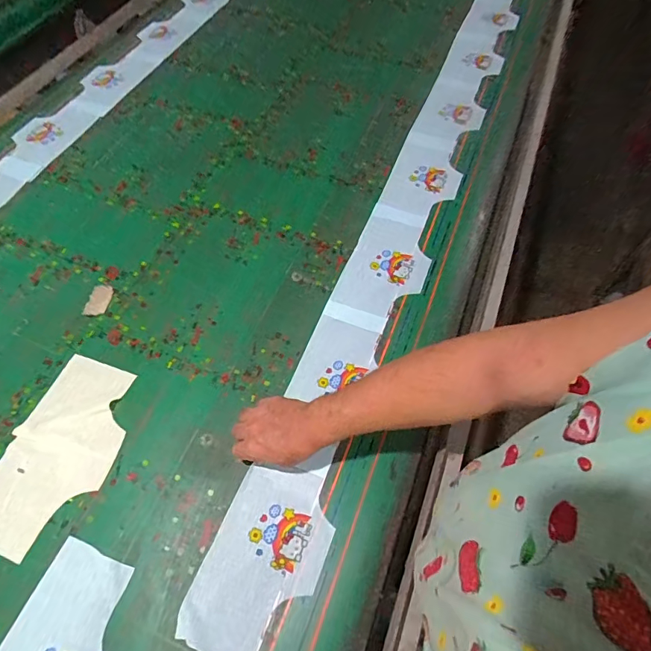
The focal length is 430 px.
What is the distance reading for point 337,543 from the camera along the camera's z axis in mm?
592

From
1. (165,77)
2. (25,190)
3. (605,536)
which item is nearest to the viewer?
(605,536)

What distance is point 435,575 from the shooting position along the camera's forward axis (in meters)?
0.42

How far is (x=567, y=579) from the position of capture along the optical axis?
0.906ft

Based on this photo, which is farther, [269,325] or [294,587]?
[269,325]

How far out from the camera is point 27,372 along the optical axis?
28.46 inches

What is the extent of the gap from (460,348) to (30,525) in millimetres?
634

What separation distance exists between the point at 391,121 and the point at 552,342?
2.839 feet

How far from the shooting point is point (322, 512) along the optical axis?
2.014 feet

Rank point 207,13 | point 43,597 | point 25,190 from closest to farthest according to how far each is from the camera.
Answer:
point 43,597 → point 25,190 → point 207,13

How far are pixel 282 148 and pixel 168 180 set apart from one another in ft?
0.92

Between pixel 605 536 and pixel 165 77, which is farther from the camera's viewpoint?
pixel 165 77

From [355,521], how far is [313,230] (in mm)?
574

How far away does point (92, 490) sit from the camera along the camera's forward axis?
0.62 meters

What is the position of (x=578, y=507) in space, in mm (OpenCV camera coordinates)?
(177, 128, 302)

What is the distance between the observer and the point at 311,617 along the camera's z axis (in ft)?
1.80

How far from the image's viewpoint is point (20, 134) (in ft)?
3.43

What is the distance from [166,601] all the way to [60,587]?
0.14 m

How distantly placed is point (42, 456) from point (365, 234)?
686mm

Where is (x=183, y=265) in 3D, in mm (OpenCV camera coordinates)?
(-281, -119, 853)

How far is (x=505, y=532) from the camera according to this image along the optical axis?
360mm

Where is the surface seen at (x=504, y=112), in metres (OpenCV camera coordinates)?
(0.464, -0.552, 1.150)

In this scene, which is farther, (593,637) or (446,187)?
(446,187)
